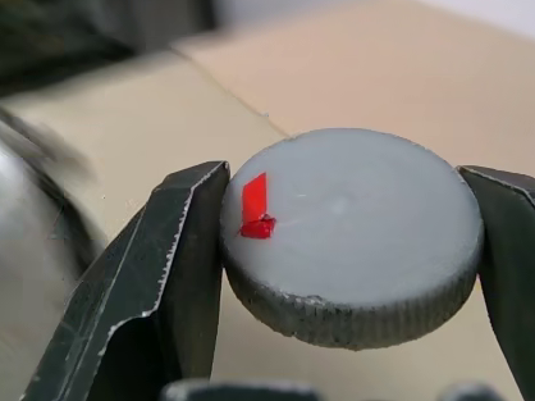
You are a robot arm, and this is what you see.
From this photo, how wide is the lid? Answer in centimetres.
Answer: roughly 4.4 cm
From this vantage point, how far off is the lid? Answer in centimetres.
Answer: roughly 8.3 cm
